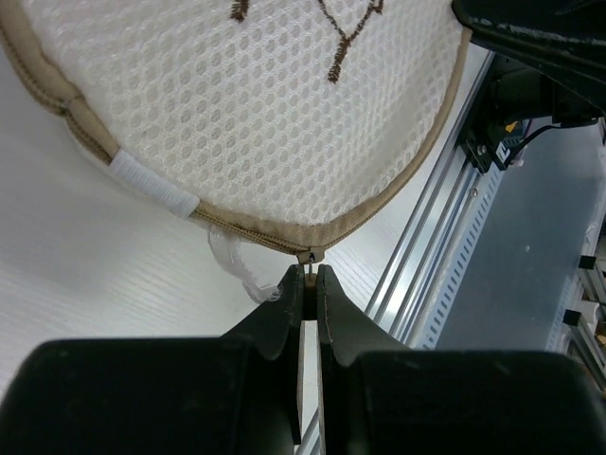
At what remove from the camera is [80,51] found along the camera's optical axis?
96 mm

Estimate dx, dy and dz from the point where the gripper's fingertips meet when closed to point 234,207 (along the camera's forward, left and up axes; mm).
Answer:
(-32, 24, 26)

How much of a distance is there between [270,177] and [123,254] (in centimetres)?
13.7

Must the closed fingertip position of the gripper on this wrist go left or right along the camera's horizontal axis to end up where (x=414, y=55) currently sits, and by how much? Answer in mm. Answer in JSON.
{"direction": "right", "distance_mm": 42}

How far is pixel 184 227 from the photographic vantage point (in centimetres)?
23.7

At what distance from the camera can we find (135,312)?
0.222m

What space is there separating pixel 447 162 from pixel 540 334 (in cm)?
42.4

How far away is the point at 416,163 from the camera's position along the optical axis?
5.77 inches

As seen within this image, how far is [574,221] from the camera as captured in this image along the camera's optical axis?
0.725m

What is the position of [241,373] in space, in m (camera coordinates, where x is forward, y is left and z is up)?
(0.034, 0.006, -0.013)

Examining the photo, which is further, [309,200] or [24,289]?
[24,289]

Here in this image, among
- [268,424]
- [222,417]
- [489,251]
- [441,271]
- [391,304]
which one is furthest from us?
[489,251]

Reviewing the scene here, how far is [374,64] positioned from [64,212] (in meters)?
0.173

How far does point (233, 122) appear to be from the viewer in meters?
0.117

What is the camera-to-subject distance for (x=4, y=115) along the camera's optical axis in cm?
17.7

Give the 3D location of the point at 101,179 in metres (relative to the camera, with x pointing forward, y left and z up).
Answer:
(0.206, 0.115, 0.027)

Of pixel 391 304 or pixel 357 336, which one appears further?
pixel 391 304

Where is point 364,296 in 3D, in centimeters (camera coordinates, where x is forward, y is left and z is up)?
(35.2, -5.3, -6.5)

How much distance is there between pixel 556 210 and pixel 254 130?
0.708m

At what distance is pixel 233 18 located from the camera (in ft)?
0.370

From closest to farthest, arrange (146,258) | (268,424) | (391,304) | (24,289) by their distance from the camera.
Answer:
(268,424)
(24,289)
(146,258)
(391,304)

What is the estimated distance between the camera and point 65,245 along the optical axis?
0.645 ft

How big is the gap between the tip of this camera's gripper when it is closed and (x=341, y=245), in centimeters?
18.2

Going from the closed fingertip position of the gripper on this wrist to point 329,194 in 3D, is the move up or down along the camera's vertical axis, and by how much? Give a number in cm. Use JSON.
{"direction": "up", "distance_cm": 3.1}

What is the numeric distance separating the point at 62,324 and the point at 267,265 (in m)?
0.133

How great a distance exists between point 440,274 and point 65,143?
38.1 cm

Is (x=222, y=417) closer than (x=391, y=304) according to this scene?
Yes
